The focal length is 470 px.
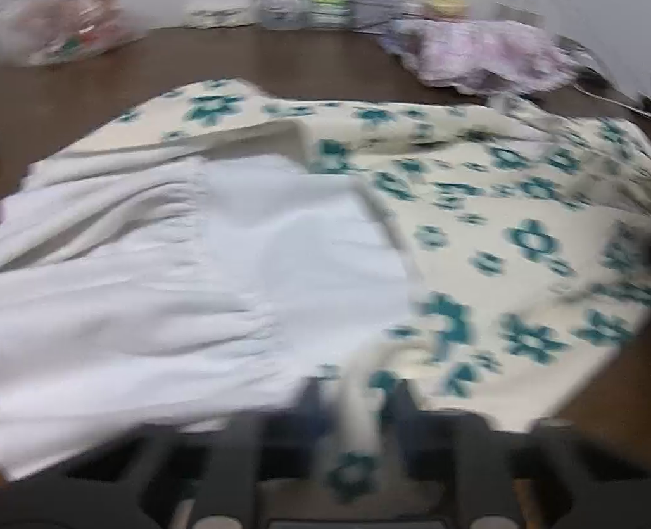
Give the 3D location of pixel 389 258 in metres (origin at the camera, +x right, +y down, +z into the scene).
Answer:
(0.030, -0.003, 0.219)

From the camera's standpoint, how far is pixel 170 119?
27.2 centimetres

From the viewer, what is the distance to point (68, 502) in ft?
0.205

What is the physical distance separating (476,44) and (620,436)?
1.413 ft

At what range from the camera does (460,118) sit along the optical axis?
32.3cm

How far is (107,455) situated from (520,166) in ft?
0.991

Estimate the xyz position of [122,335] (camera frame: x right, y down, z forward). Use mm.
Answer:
(-83, 28, 177)

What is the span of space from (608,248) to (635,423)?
0.382 ft

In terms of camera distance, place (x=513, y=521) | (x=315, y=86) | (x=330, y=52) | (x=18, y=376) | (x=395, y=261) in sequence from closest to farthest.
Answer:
(x=513, y=521) → (x=18, y=376) → (x=395, y=261) → (x=315, y=86) → (x=330, y=52)

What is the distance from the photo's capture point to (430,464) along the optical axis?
0.315 feet

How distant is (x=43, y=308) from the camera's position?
6.84 inches

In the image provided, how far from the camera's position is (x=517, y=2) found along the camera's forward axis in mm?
756

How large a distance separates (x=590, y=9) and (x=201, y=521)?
108.3 cm

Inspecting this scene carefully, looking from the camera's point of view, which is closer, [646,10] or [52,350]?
[52,350]

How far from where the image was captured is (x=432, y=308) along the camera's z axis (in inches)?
7.79

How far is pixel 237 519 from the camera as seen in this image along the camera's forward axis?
0.063 m

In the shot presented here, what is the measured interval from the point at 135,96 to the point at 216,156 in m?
0.221

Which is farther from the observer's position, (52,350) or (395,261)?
(395,261)

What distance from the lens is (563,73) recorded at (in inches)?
18.19

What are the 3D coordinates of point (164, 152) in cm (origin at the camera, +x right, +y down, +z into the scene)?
(-9.3, -6.4, 25.5)

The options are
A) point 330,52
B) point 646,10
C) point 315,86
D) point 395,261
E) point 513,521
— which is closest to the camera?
point 513,521

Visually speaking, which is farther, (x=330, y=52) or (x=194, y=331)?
(x=330, y=52)

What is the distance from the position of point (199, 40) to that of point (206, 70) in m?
0.154
